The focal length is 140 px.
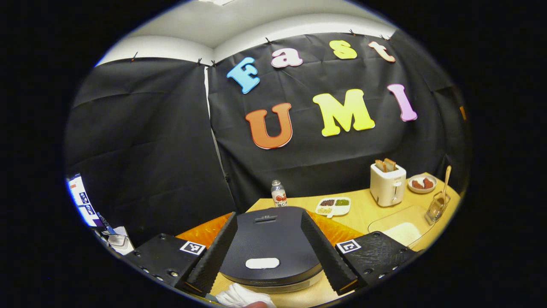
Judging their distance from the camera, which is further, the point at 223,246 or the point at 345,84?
the point at 345,84

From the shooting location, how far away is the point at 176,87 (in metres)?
0.679

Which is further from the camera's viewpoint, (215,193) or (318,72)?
(215,193)

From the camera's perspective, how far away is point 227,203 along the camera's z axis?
0.947m

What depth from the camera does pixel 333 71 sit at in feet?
2.073

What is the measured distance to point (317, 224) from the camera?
0.351ft

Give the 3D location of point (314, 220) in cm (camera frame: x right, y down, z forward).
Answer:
(4.3, 7.4, 11.8)

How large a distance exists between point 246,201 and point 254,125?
56.3 cm

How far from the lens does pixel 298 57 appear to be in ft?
2.298

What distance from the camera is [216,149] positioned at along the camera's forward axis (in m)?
0.953

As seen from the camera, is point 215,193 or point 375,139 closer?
point 375,139

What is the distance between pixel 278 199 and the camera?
51.5cm

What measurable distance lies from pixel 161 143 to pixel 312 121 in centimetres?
89.1

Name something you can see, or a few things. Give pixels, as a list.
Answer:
- pale oval button (262, 263)
- rice cooker (269, 246)

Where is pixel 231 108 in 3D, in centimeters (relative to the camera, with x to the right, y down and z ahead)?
(-27.8, -36.7, 88.3)

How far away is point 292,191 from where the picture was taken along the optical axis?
0.744 m

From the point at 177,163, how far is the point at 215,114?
1.590 feet

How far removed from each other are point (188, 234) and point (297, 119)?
755 mm
